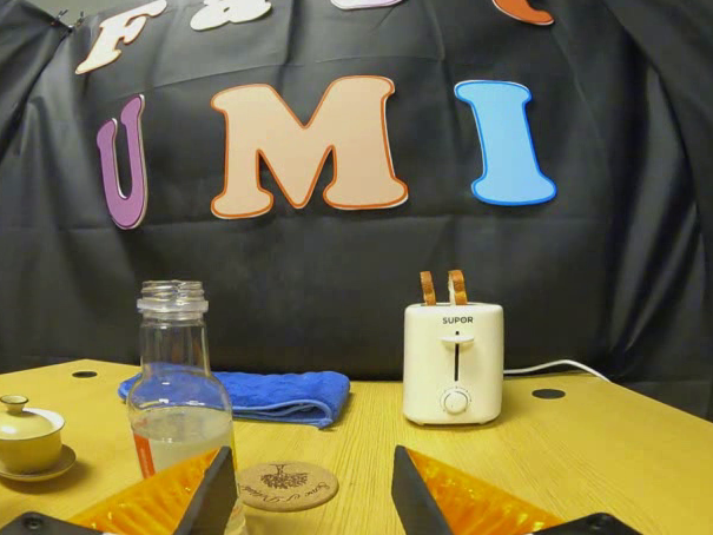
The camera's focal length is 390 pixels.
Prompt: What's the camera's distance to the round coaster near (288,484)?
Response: Roughly 263mm.

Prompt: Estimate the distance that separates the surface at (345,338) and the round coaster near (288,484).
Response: I get 417mm.

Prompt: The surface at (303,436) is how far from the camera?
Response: It's roughly 395mm from the lens.

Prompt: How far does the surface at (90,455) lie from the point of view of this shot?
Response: Looks like 264mm.

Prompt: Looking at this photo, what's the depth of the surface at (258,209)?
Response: That's 705mm.

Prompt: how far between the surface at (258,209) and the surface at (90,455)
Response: About 566mm, straight-line.

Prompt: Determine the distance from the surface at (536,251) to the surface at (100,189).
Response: It's about 982mm.

